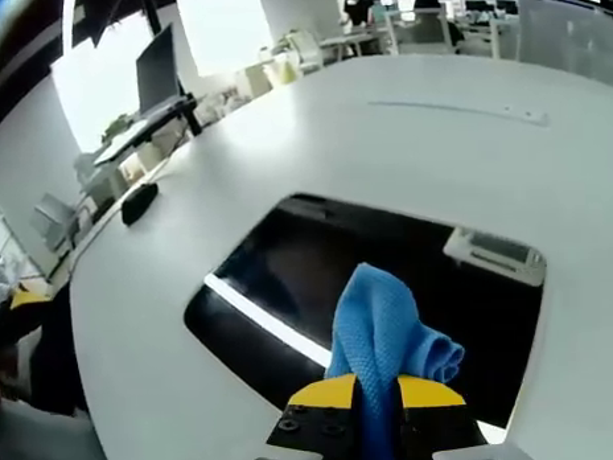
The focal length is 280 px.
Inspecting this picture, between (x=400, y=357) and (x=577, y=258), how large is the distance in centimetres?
14.9

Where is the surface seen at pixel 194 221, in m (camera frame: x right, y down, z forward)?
(-0.134, -0.012, 0.316)

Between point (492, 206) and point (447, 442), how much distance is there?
0.609ft

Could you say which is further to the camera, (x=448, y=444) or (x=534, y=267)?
(x=534, y=267)

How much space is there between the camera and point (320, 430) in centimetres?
6.8

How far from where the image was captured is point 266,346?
0.518 feet

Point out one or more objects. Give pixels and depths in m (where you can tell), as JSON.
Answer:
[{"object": "flat rectangular mirror", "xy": [300, 259]}, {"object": "blue cleaning cloth", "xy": [382, 332], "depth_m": 0.107}, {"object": "black mouse", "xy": [140, 202], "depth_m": 0.418}, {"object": "monitor", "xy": [149, 65]}]

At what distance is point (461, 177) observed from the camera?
0.219m

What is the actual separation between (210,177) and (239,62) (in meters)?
5.118

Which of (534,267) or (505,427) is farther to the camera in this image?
(534,267)

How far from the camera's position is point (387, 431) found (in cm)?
7.9

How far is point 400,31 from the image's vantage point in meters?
1.575

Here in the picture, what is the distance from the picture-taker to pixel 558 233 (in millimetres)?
141

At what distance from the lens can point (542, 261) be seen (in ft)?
0.419

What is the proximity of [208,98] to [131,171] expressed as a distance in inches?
71.18

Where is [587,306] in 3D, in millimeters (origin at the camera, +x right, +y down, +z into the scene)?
(164, 43, 97)

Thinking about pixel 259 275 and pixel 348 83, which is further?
pixel 348 83

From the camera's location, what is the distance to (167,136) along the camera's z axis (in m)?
0.987
